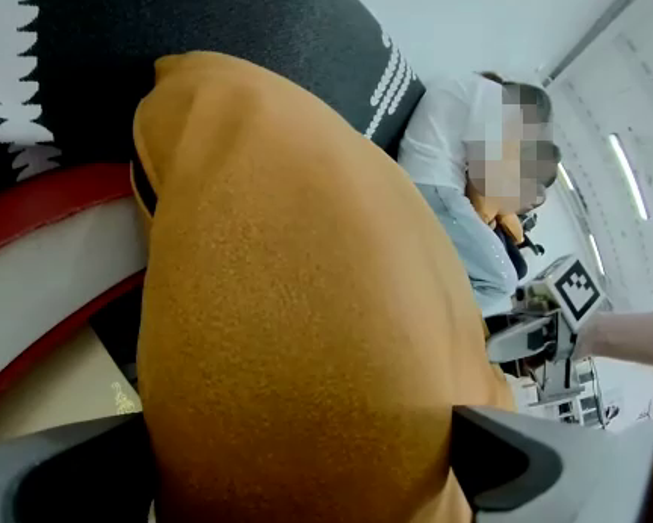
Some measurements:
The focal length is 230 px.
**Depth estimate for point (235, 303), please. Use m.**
About 0.061 meters.

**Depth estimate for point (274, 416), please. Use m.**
About 0.053 meters.

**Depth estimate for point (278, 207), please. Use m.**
About 0.073 meters.

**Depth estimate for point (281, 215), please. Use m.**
About 0.072 meters.

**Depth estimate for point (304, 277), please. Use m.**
About 0.068 meters.

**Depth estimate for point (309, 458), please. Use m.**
About 0.051 meters.

